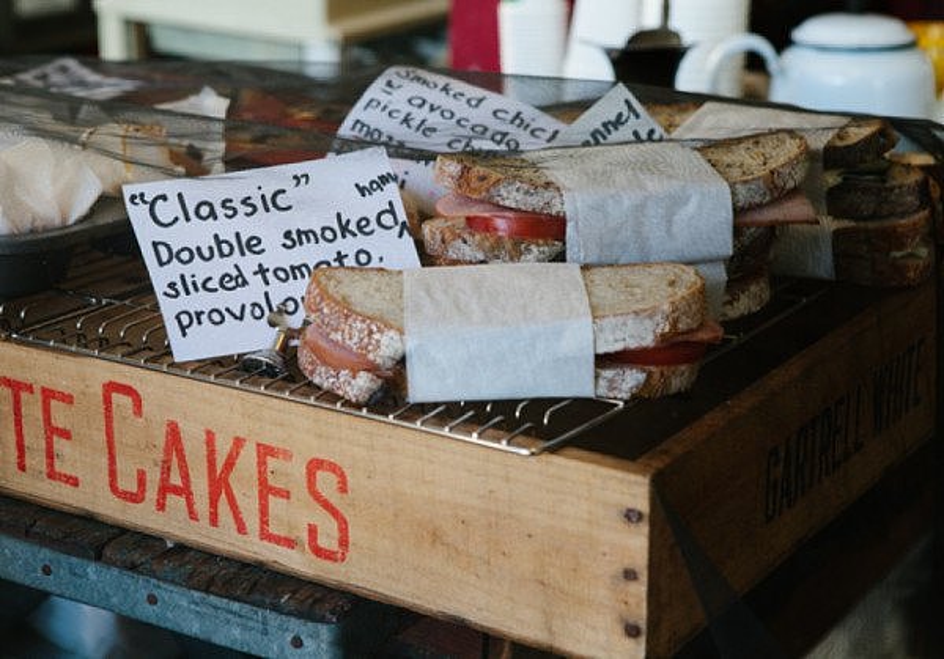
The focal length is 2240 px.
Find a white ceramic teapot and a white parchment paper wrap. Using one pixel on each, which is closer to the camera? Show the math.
White ceramic teapot: pixel (829, 66), depth ≈ 145.9 cm
White parchment paper wrap: pixel (641, 203), depth ≈ 104.7 cm
Comparison: 104.7 < 145.9
Closer: white parchment paper wrap
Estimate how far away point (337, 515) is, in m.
1.002
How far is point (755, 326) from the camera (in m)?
1.093
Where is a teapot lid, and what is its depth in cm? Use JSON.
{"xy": [853, 32], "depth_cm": 146.4}
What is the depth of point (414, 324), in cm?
97.5
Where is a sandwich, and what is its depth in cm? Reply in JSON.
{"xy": [622, 320], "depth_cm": 98.3}
